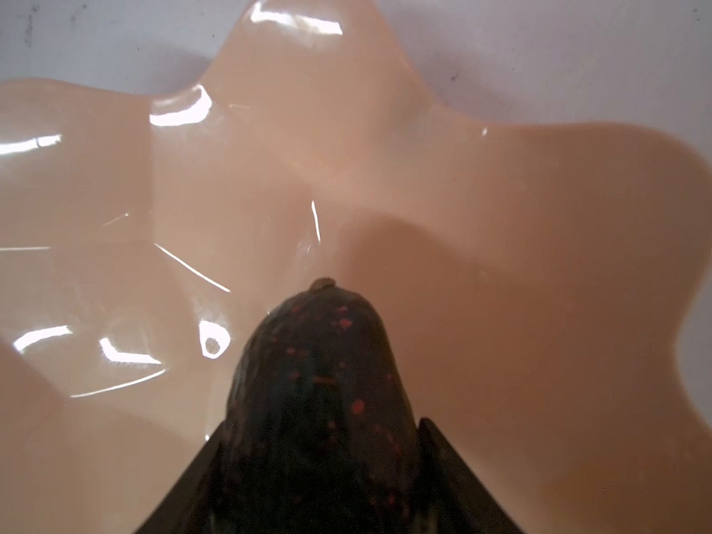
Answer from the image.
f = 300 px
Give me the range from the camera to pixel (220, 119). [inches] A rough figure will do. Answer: Close to 5 inches.
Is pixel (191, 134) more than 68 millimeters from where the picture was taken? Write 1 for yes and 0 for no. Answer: 1
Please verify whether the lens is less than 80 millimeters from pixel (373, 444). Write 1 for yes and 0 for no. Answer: 1
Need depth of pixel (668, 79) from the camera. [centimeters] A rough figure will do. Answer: Estimated at 15 centimeters.
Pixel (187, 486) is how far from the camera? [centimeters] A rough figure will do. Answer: The depth is 6 centimeters.
